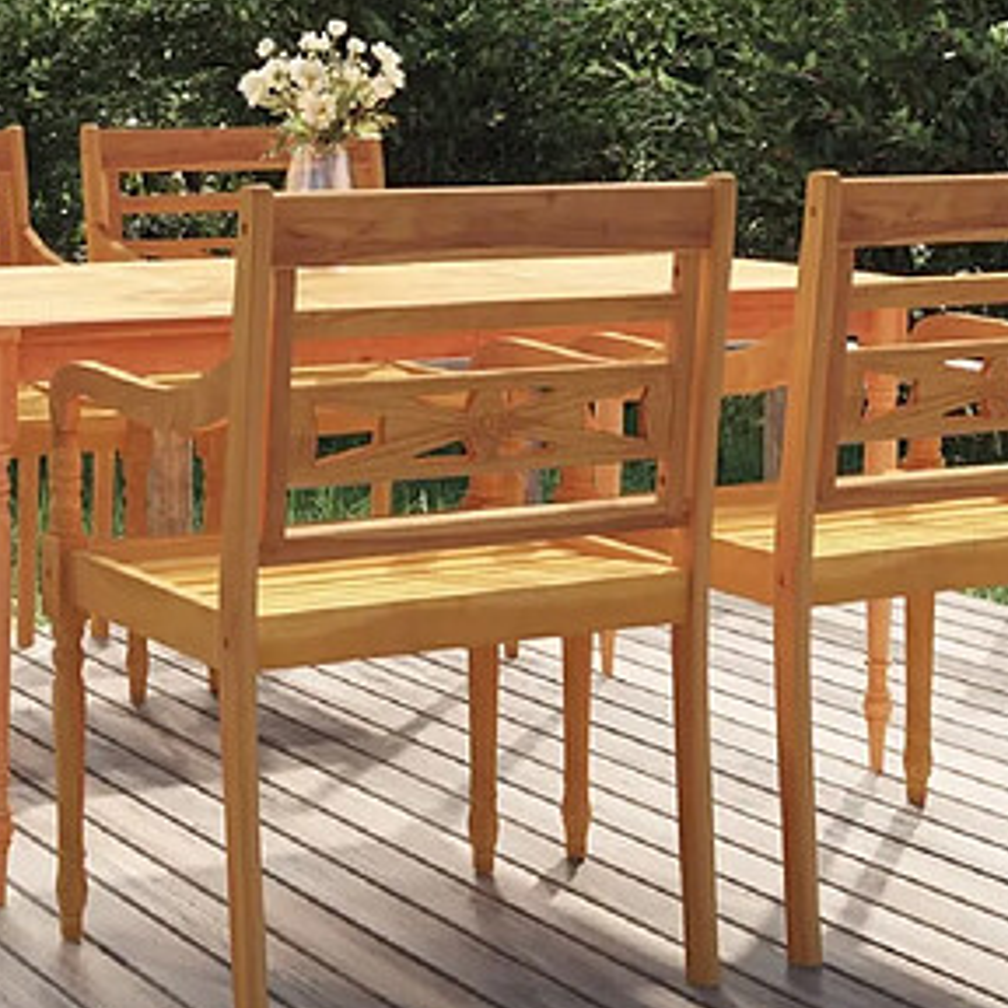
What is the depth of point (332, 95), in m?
4.38
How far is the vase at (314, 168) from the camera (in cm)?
435.5
